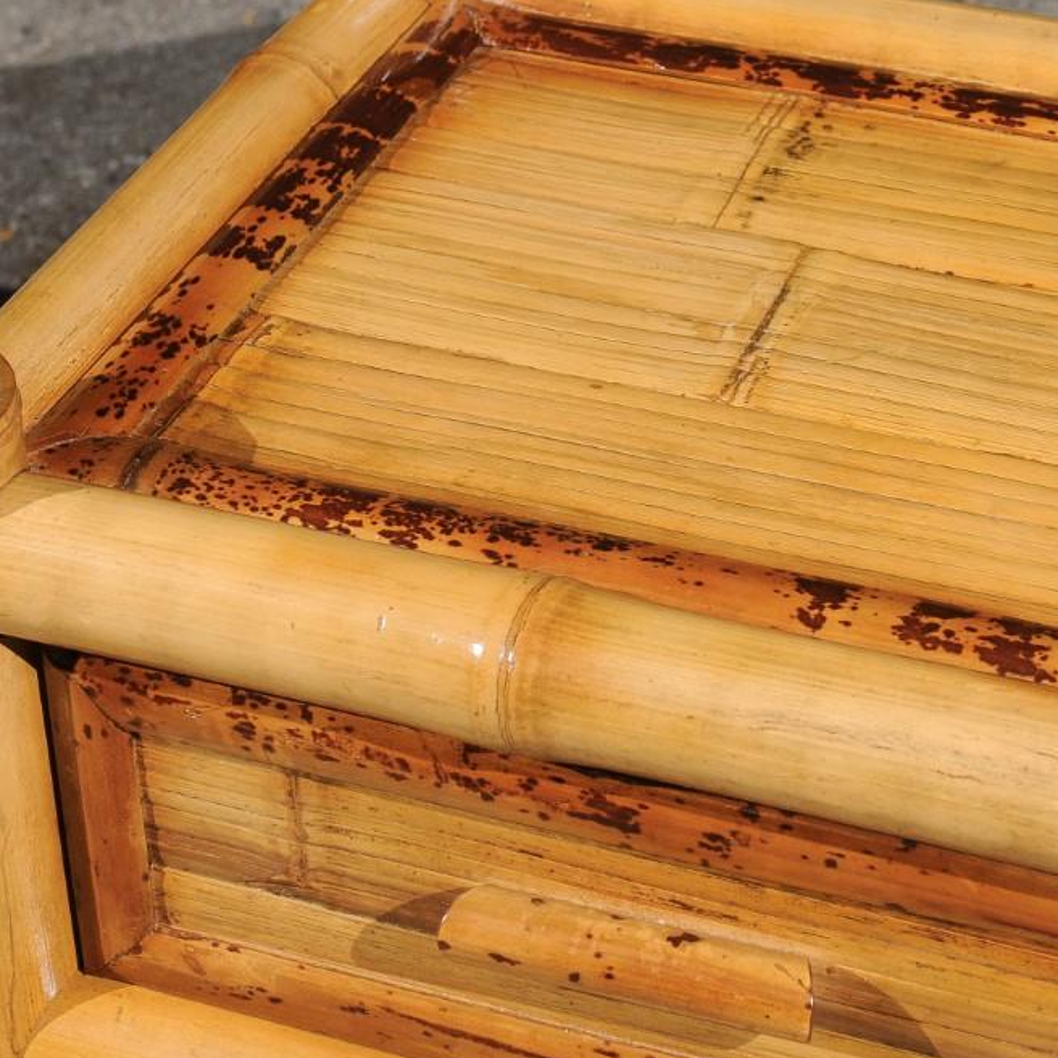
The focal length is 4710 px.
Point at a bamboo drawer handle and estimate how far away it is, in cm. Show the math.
Pixel: (633, 960)
Edge pixels: (445, 913), (812, 1003)
Size in pixels = sqrt((812 - 445)^2 + (1003 - 913)^2) = 378 px
True size: about 11.0 cm
Depth = focal length * true size / size in pixels = 4710 * 11.0 / 378 = 137.1 cm
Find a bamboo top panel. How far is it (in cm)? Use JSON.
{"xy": [876, 350], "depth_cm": 147.3}
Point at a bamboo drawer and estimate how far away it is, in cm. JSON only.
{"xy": [695, 960], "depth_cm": 136.5}
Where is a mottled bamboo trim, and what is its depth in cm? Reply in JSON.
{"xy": [705, 586], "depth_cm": 136.2}
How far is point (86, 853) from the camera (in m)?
1.432
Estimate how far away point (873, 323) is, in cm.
148.6
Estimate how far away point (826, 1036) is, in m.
1.381
